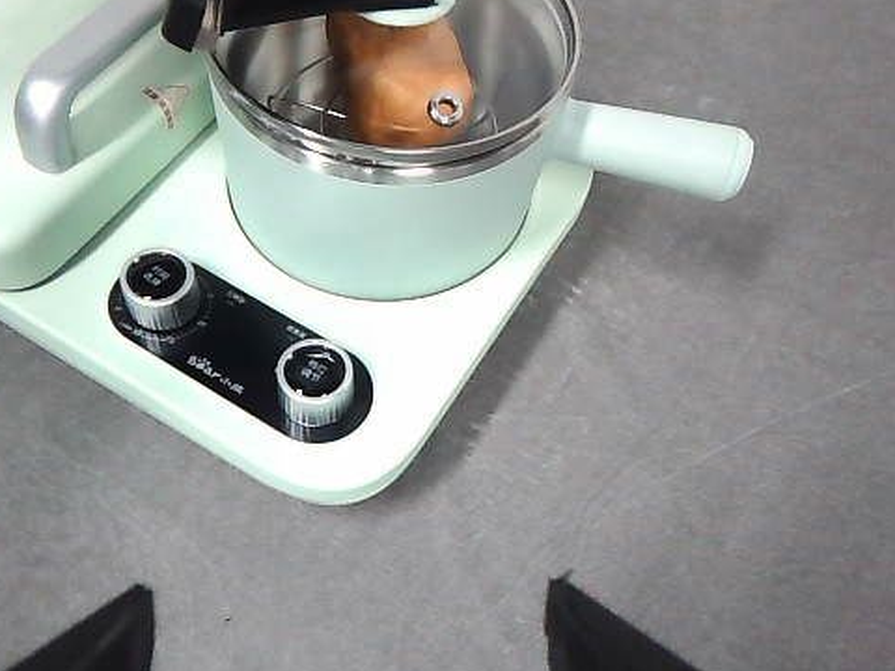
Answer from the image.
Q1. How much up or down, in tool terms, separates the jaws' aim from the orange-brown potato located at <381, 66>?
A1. 7.8 centimeters up

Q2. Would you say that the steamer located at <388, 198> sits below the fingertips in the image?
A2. no

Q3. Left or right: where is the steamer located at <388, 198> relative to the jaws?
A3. right

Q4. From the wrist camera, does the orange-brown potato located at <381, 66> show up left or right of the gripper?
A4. right

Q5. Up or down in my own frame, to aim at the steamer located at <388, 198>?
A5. up

